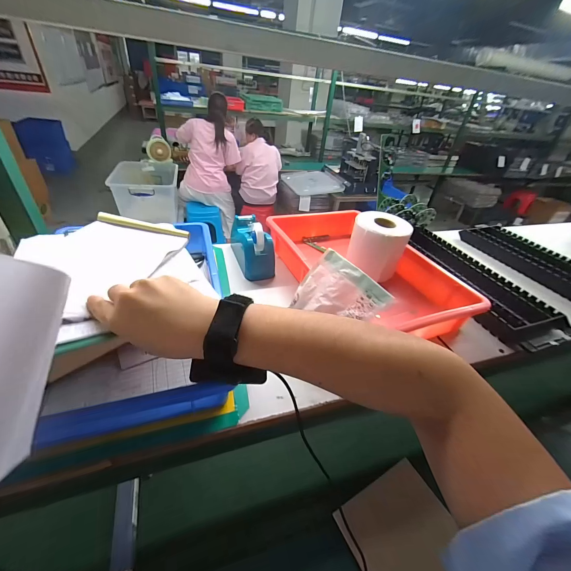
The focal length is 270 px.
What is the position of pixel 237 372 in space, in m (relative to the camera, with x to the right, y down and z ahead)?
(-0.042, 0.075, 0.235)

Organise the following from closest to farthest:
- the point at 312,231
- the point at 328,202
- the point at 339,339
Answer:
1. the point at 339,339
2. the point at 312,231
3. the point at 328,202

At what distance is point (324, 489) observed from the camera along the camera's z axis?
56.5cm

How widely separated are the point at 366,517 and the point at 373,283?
569mm

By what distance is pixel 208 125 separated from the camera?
7.378 feet

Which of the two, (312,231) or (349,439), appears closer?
(349,439)

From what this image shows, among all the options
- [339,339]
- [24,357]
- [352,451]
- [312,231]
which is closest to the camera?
[24,357]

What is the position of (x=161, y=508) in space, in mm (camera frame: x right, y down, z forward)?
(-249, 446, 543)

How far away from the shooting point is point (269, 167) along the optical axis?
256.3 cm

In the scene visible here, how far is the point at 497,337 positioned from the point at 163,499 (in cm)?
70.2

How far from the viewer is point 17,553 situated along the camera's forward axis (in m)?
0.378

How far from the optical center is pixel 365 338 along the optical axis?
0.689 ft

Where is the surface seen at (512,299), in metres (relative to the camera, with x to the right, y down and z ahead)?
(0.427, 0.027, 0.512)

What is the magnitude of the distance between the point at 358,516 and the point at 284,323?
0.635 metres

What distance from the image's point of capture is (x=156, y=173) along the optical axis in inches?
99.40

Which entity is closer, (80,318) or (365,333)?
(365,333)

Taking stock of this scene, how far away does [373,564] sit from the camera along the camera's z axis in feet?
1.825

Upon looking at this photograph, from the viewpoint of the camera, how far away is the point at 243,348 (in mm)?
211

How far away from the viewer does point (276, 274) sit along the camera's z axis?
20.81 inches

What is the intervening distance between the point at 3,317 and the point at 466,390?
279 mm

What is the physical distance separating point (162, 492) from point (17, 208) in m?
0.594

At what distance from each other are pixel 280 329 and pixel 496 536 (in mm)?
171
